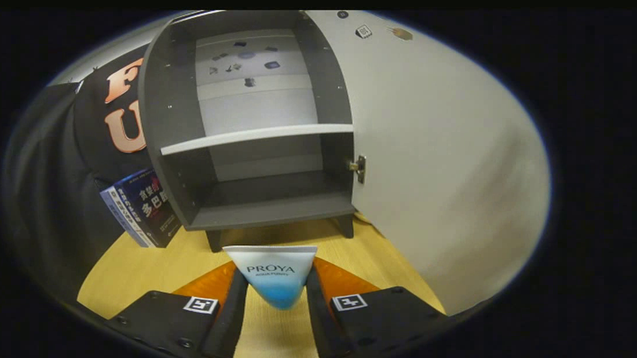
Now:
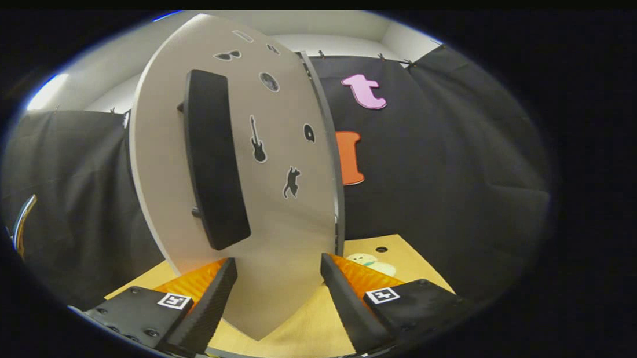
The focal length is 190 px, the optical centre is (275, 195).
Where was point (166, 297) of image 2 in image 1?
on the gripper
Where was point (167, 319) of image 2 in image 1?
on the gripper
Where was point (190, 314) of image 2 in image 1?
on the gripper
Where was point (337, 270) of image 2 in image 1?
moved
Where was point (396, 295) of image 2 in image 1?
on the gripper
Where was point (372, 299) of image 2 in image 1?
on the gripper
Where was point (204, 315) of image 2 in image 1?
on the gripper
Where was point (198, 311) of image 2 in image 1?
on the gripper
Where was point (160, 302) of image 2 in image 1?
on the gripper
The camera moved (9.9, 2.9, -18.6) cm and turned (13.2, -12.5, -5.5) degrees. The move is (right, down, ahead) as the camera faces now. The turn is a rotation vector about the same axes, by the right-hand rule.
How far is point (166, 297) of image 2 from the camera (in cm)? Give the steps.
Same point in image 1: it moves with the camera, so can't triangulate
Depth by eye ≈ 7.0 cm
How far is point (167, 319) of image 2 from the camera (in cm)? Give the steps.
Same point in image 1: it moves with the camera, so can't triangulate
Depth by eye ≈ 5.2 cm
